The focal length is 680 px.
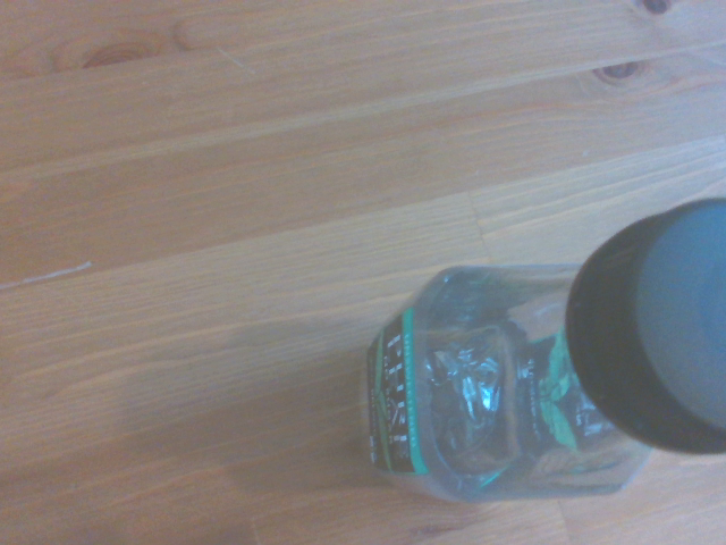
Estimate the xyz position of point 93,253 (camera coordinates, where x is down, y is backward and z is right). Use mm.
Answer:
(-11, -289, -111)

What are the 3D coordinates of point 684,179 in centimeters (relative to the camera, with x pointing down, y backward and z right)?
(-4.8, -33.3, 15.6)

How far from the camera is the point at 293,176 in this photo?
30.8 cm

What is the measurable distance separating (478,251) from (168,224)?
0.450ft

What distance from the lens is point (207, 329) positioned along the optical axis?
11.33 inches

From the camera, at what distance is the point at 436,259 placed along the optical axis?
0.308 metres

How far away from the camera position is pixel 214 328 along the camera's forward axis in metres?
0.288

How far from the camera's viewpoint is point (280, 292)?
29.5cm

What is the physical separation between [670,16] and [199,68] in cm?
23.8

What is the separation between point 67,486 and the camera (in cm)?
26.7

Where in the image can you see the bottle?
(489, 409)

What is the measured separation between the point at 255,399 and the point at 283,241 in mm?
69

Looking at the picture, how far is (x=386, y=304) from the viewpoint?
300 millimetres

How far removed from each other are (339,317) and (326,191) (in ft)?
0.190

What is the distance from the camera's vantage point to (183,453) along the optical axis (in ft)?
0.902
